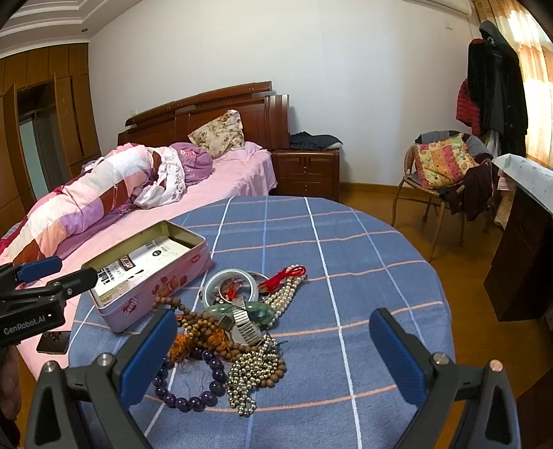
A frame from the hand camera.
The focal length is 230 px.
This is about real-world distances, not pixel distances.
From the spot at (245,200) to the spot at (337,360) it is 431 mm.
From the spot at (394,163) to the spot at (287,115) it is 1085 mm.
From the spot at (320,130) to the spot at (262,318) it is 2023 mm.
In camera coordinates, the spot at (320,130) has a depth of 1965 mm.
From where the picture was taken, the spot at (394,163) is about 1944 mm away.
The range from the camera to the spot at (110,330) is 232 mm.
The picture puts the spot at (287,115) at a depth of 1744 mm.
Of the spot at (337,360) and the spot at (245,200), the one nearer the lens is the spot at (337,360).
